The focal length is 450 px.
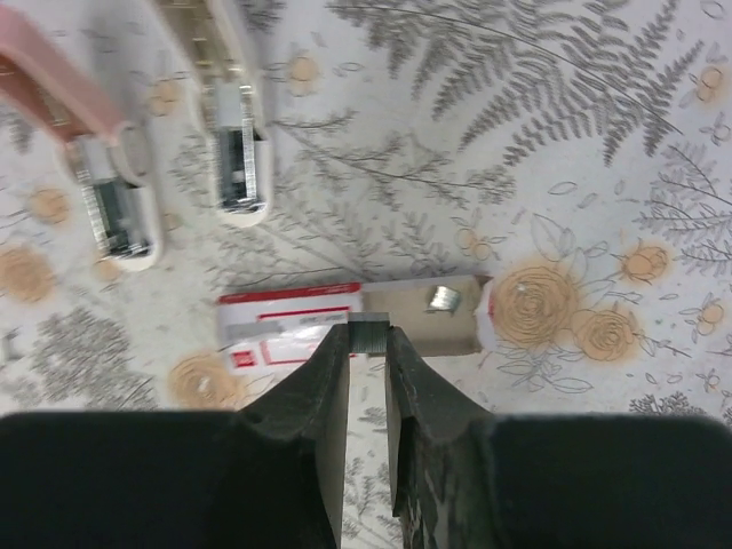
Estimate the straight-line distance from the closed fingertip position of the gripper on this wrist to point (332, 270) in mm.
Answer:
73

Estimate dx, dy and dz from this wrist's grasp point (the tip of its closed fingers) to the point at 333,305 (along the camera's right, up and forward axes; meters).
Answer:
(-0.016, 0.007, 0.054)

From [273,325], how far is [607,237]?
16.1 centimetres

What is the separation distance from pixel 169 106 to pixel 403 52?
106 mm

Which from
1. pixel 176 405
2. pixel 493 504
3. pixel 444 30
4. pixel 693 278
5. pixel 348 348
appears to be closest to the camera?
pixel 493 504

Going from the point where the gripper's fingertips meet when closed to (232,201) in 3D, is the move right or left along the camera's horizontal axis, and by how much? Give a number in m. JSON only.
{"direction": "left", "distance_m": 0.059}

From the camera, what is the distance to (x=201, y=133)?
20.1 centimetres

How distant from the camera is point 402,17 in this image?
0.188m

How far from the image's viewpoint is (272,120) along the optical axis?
20.0 centimetres

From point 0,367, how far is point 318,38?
0.763 ft

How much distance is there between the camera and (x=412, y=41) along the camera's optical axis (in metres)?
0.190

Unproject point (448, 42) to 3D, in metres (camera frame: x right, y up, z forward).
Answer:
(0.034, 0.101, 0.190)

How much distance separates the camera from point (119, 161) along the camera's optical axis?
189 mm

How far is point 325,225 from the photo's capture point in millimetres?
211

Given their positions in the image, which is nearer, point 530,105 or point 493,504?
point 493,504

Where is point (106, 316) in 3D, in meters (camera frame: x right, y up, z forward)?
(-0.133, -0.019, 0.225)

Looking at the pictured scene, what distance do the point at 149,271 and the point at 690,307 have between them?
0.873ft

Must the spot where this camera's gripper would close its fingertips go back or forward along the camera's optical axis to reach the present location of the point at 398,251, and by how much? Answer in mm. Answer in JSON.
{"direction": "forward", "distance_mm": 64}

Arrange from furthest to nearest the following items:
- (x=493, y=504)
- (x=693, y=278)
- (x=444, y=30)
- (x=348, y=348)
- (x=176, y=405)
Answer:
1. (x=176, y=405)
2. (x=693, y=278)
3. (x=444, y=30)
4. (x=348, y=348)
5. (x=493, y=504)

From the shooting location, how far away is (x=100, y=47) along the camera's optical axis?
194 millimetres

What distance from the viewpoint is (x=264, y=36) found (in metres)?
0.191

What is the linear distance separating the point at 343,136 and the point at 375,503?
0.196 meters

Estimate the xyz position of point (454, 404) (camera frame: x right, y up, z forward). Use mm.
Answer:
(15, -23, 81)

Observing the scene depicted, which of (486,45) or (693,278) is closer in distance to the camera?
(486,45)

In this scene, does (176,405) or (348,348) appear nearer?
(348,348)

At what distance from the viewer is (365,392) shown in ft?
0.762

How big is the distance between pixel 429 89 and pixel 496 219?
65mm
